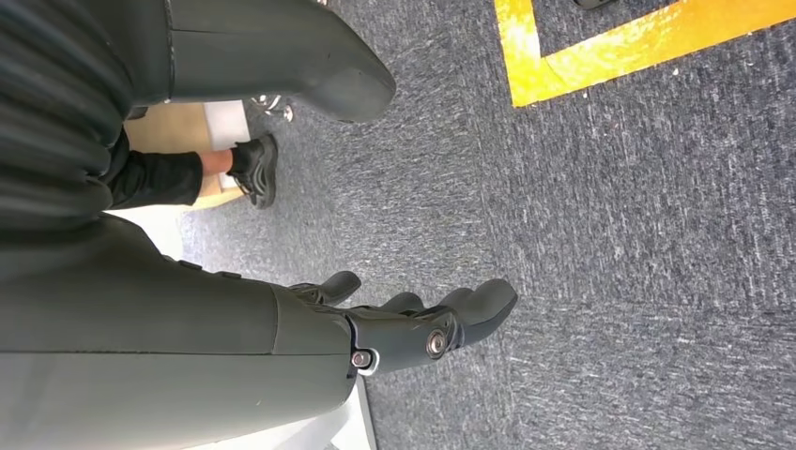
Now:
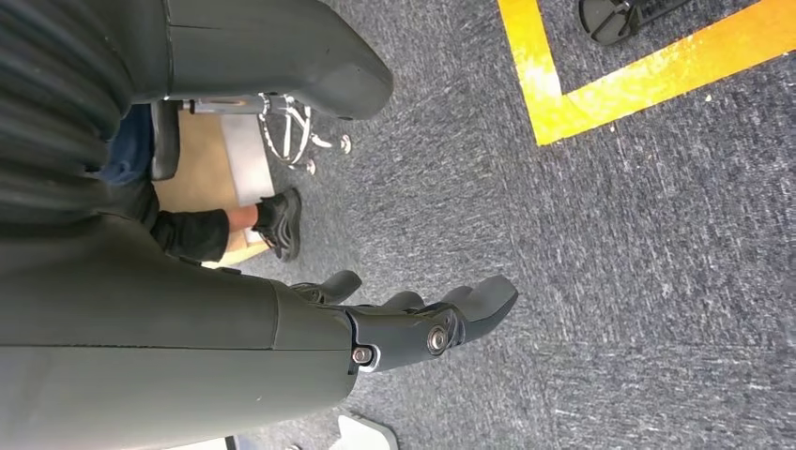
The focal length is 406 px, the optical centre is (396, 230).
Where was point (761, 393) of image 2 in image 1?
[687, 346]
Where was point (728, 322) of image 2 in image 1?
[668, 283]
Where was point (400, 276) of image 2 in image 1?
[373, 228]
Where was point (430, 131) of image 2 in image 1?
[410, 85]
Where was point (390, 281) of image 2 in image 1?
[363, 233]
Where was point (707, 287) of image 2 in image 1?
[653, 251]
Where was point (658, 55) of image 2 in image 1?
[635, 24]
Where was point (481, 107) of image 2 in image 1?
[461, 63]
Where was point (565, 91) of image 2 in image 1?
[544, 53]
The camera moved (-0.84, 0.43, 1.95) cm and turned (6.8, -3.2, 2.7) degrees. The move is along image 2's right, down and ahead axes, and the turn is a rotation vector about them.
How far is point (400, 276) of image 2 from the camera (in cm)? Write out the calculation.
In image 1: (373, 228)
Lens distortion: small
Corrected for the turn = (373, 228) rotated by (-6.8, 3.2, -2.7) degrees = (397, 277)
Parallax in x = 397 - 400 = -3 px, too small to triangulate
Depth ~ 113.9 cm
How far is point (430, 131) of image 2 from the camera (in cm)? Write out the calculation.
In image 1: (410, 85)
Lens distortion: small
Corrected for the turn = (410, 85) rotated by (-6.8, 3.2, -2.7) degrees = (426, 136)
Parallax in y = 136 - 131 = 5 px, too small to triangulate
Depth ~ 93.1 cm
